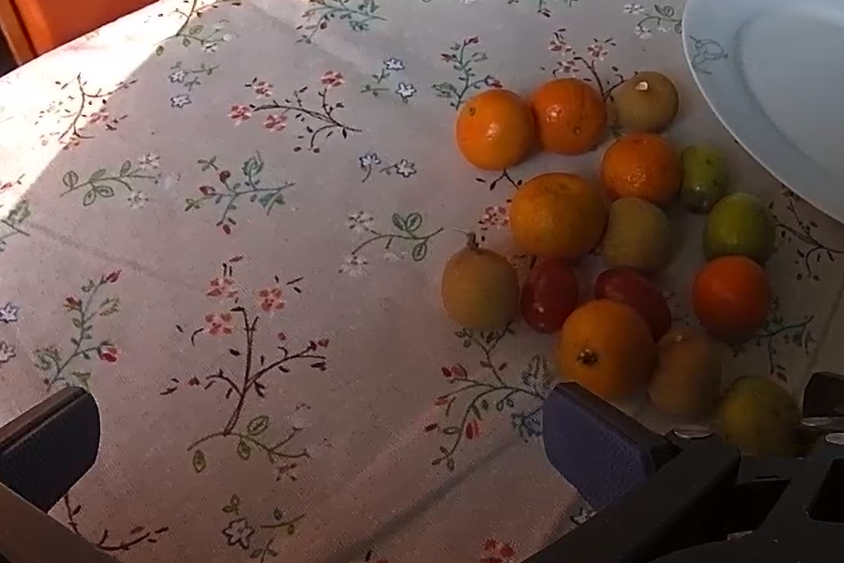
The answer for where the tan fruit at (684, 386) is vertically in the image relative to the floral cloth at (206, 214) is down.
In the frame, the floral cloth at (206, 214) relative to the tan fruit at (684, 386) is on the left.
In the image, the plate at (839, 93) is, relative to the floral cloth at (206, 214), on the right.
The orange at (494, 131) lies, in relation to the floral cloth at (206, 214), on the right side of it in the image.
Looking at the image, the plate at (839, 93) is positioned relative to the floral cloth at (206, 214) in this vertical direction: up.
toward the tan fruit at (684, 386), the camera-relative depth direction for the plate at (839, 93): closer
